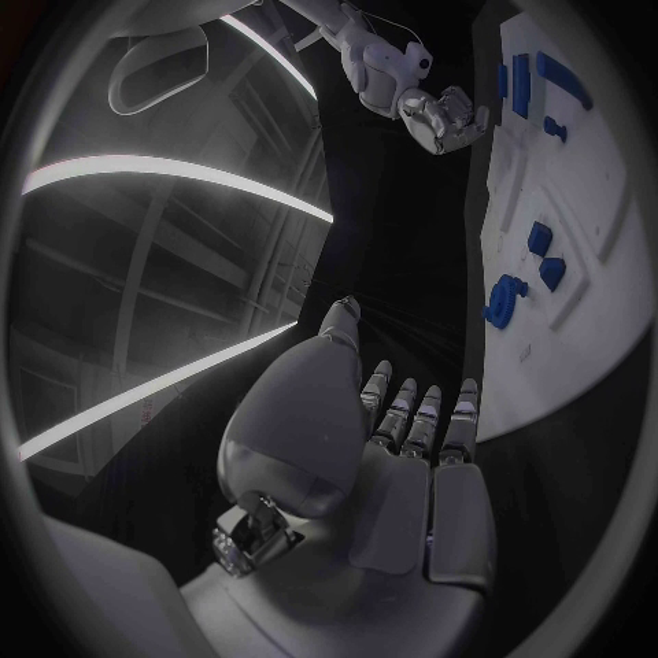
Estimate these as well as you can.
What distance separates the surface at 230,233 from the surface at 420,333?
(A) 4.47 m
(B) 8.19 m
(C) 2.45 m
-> C
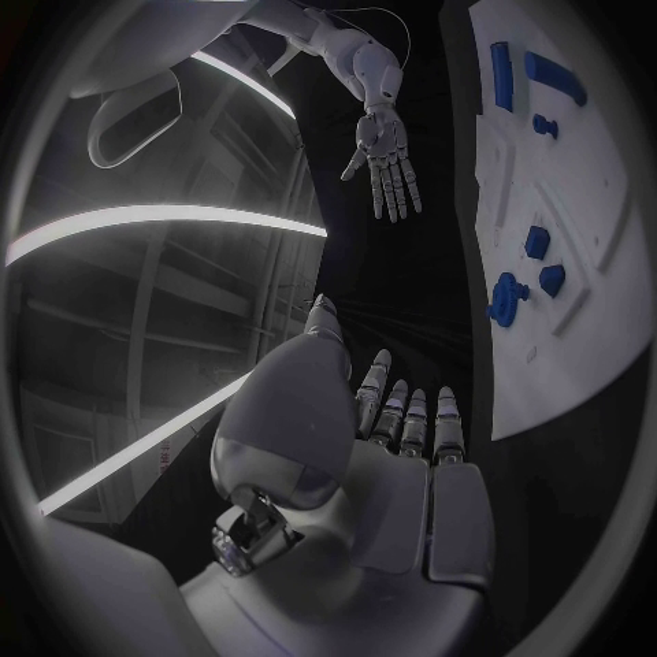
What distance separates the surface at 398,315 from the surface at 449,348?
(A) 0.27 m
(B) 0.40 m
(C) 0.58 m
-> B
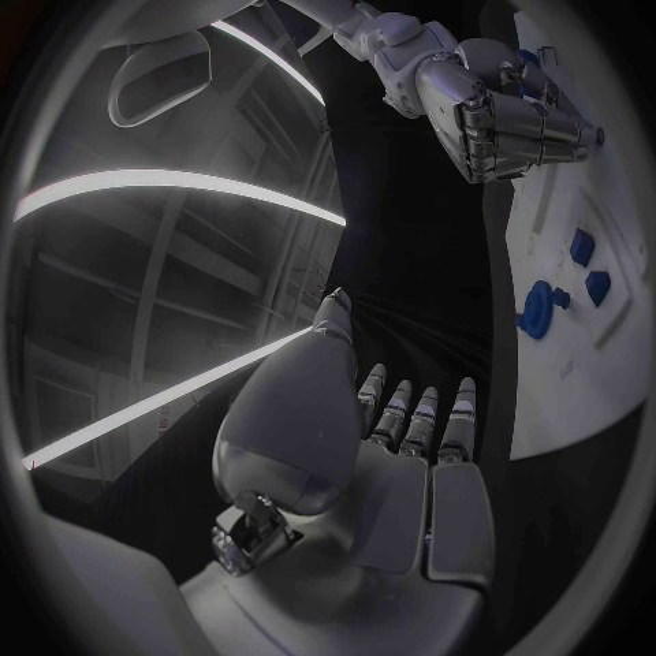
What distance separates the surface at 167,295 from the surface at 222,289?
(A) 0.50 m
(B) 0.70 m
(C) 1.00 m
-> B
